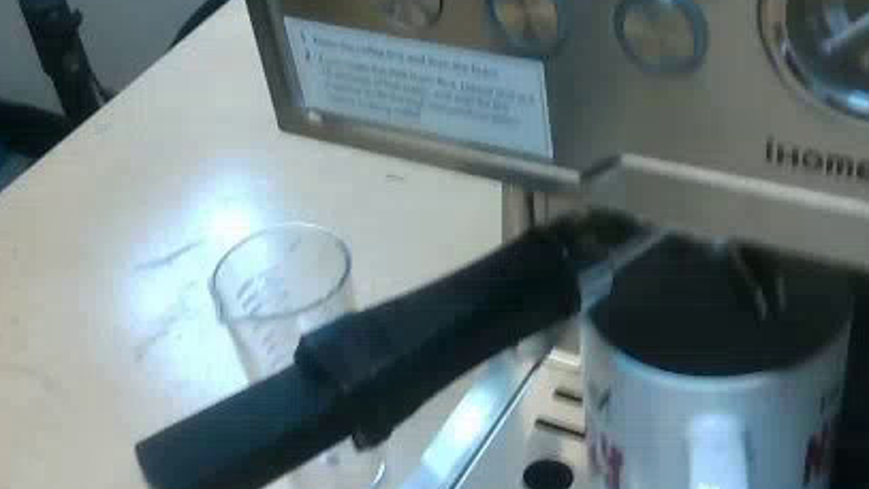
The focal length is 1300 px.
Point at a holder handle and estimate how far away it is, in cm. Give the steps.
Location: (351, 368)
Endpoints: (368, 309), (418, 408)
Size in pixels = sqrt((418 - 368)^2 + (408 - 309)^2) = 111 px
Actual size ≈ 2.8 cm
Distance = focal length * actual size / size in pixels = 1300 * 2.8 / 111 = 32.8 cm
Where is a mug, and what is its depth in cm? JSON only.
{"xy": [709, 451], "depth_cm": 36.3}
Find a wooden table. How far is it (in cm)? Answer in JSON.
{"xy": [26, 475], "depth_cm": 57.9}
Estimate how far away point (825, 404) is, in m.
0.388
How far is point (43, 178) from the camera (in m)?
0.746
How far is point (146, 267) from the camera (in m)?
0.675
